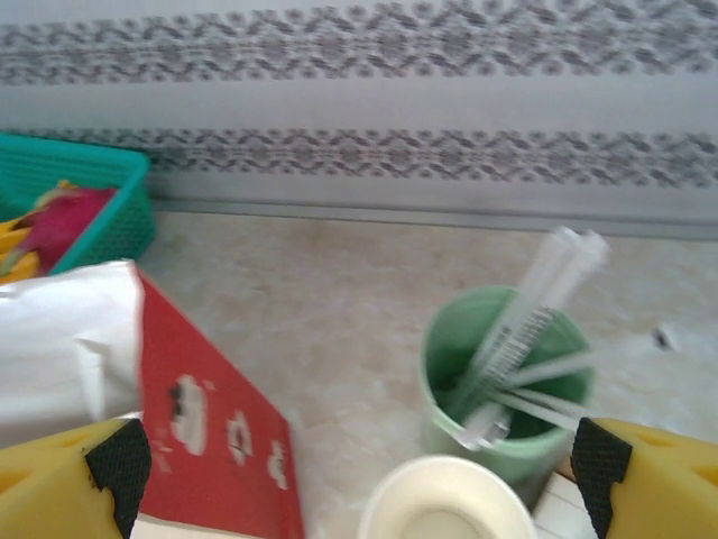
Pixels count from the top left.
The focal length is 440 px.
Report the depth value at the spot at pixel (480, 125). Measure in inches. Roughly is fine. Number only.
18

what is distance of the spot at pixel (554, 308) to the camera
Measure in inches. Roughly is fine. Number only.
11

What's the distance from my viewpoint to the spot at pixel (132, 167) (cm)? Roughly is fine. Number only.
53

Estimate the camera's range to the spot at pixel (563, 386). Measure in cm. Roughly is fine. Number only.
28

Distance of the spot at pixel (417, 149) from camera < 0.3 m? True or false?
False

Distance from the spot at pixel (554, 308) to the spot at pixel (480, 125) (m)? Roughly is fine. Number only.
0.26

